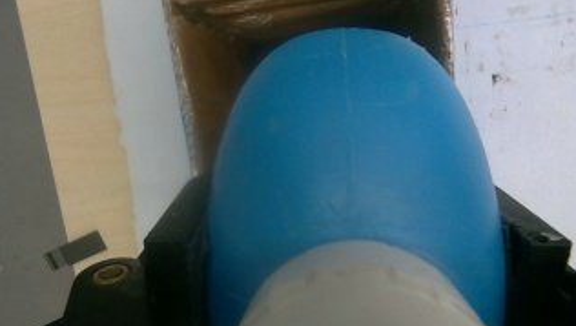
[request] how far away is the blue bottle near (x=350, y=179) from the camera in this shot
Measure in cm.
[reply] 7.1 cm from the camera.
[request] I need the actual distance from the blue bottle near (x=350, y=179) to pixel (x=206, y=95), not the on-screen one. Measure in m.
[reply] About 0.118 m apart.
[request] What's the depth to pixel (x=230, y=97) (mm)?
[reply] Somewhere near 205 mm.
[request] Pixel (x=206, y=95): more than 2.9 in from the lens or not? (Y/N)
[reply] Y.
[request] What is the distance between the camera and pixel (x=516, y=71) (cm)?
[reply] It's roughly 29.4 cm from the lens.
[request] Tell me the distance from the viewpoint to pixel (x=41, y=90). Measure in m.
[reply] I'd estimate 0.361 m.
